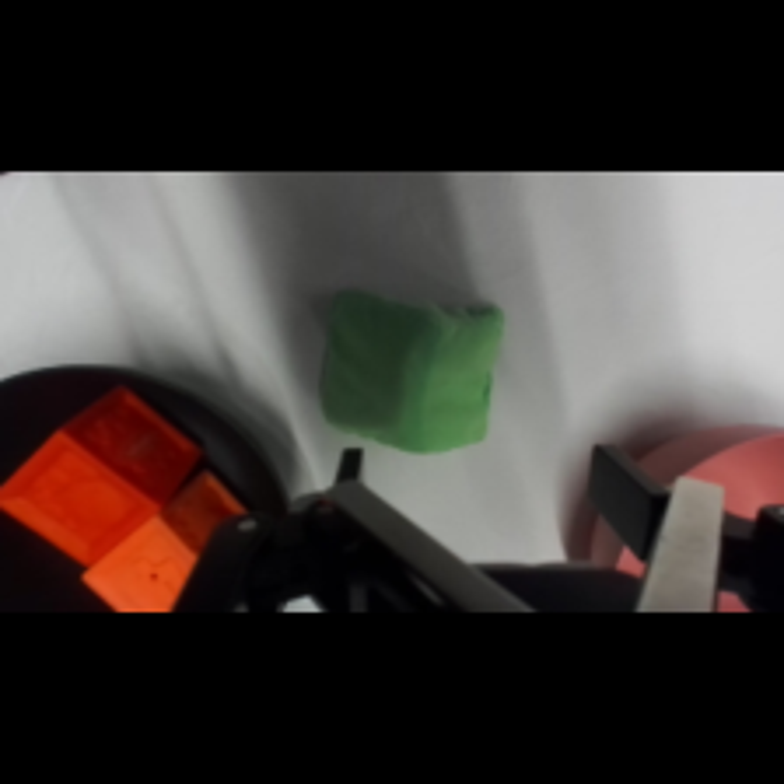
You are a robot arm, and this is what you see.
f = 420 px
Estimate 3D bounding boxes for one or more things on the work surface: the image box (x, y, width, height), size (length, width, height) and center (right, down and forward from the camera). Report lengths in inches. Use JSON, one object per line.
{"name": "green bean bag", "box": [322, 290, 182, 165], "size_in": [3.7, 2.9, 1.8], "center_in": [0.5, -0.4, 8.9]}

